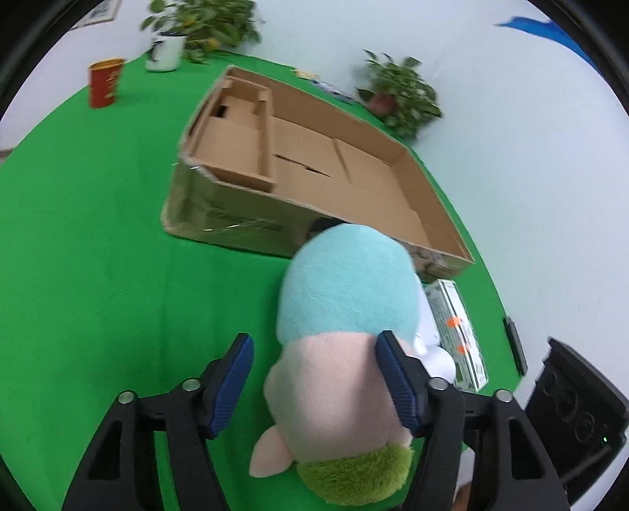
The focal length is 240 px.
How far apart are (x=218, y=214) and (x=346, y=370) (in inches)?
6.05

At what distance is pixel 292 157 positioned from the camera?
14.32 inches

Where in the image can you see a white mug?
[165,51]

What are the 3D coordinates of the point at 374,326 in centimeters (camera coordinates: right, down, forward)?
(3.3, 3.0, 13.0)

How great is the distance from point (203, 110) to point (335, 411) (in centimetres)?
28.6

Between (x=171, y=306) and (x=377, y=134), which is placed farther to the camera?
(x=377, y=134)

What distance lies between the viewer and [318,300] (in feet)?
0.455

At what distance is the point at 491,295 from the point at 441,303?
1.370ft

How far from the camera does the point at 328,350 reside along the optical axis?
119 mm

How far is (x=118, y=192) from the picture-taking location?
7.41 inches

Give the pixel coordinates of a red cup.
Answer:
[104, 82]

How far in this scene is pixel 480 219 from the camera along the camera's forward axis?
738 mm

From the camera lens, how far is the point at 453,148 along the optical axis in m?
0.840

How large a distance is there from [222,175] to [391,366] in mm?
177

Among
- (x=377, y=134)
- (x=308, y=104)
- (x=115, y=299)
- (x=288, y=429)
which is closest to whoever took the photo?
(x=288, y=429)

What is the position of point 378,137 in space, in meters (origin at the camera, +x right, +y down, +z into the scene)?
(0.153, -0.326, 0.501)

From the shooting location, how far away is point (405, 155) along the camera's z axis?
1.781ft

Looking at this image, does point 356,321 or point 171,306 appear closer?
point 356,321

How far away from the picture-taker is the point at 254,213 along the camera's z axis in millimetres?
192

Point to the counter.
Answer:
(98,235)
